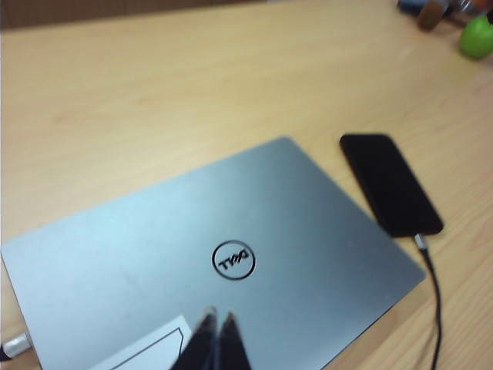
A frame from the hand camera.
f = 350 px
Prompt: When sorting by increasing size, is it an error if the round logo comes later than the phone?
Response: Yes

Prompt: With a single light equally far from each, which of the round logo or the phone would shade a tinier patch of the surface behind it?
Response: The round logo

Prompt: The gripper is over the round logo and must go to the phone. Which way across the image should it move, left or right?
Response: Right

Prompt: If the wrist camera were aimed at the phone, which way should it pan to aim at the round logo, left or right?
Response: Left

